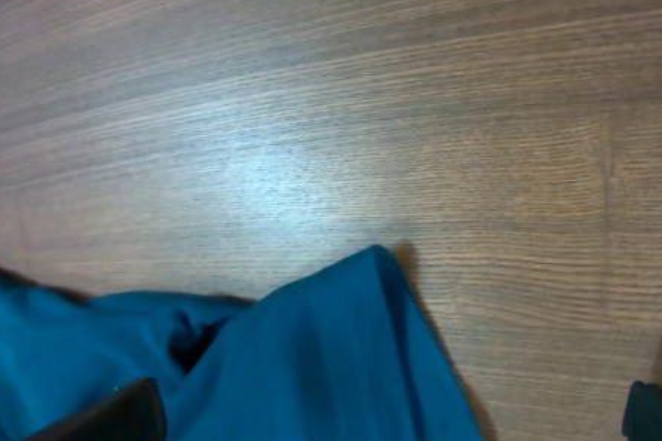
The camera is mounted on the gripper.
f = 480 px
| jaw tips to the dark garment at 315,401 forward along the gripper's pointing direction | 12.6 centimeters |
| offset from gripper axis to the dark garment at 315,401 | left by 4.9 centimeters, down by 12.4 centimeters |
